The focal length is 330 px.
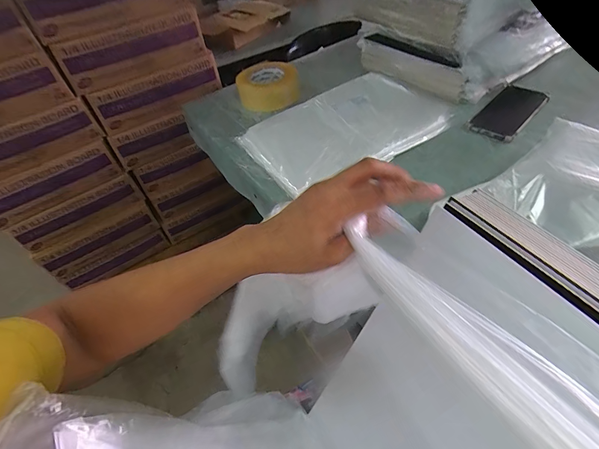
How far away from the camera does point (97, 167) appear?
117.8 cm

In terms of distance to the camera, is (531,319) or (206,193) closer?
(531,319)

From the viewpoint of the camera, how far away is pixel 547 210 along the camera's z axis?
0.339 m

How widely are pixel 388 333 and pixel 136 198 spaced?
1.237 meters

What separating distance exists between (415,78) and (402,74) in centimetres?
3.7

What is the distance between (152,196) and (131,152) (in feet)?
0.685

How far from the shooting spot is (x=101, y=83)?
3.844 ft

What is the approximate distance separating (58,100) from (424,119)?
1137mm

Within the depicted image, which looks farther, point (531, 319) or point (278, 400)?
point (278, 400)

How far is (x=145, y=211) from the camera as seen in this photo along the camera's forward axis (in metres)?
1.301

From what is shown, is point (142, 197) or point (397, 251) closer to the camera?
point (397, 251)

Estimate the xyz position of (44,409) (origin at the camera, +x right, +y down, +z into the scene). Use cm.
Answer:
(-13.7, 9.9, 17.6)

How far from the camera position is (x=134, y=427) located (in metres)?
0.200

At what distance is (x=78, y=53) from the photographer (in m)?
1.201

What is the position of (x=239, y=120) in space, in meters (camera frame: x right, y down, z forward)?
(-0.138, -0.237, 0.750)

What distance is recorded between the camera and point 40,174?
108.1cm

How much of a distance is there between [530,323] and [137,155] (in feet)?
4.206

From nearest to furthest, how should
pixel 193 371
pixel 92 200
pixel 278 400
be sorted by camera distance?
pixel 193 371 → pixel 278 400 → pixel 92 200

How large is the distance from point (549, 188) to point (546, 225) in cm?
4.2

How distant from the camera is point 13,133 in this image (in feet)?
3.471

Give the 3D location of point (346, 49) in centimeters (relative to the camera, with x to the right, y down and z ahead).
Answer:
(13.4, -50.4, 94.5)

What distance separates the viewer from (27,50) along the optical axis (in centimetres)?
106.7

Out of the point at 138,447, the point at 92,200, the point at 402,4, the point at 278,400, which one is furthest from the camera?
the point at 92,200
